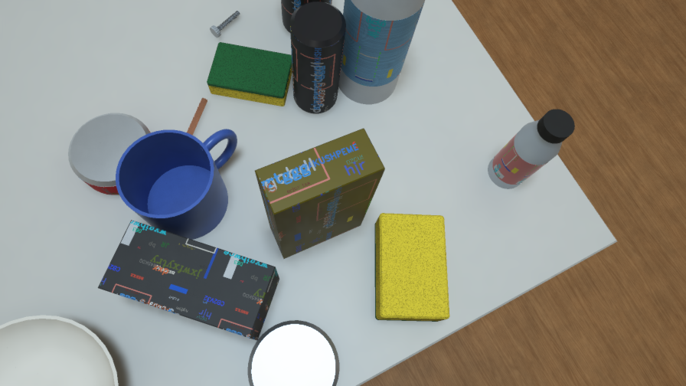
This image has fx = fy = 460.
Not the pixel distance, the real one: how far is the bottle @ column 530, row 148 from the box @ column 320, row 191? Round it.
Roughly 9 inches.
Not the pixel distance, the real one: how far is the surface at column 205, row 138 from the sponge @ column 410, row 268? Round it.
Roughly 11 inches.
Not the pixel distance, the real one: how far is the surface at column 93, row 225 from the surface at column 462, row 92? Round it.
Roughly 18 inches.
Not the pixel distance, the real one: how far is the surface at column 255, row 244 from the surface at column 374, row 301? Round it.
Roughly 6 inches.
Not the pixel distance, the real one: how far is the surface at column 411, row 237 from the surface at column 570, row 47? Round it.
Roughly 51 inches.
If I'm looking through this camera, how far away is the box @ column 320, row 191? Round it.
Estimated at 14 inches.
From where this photo was taken, how far away is the bottle @ column 530, row 148? Round it.
The camera is 18 inches from the bottle @ column 530, row 148.
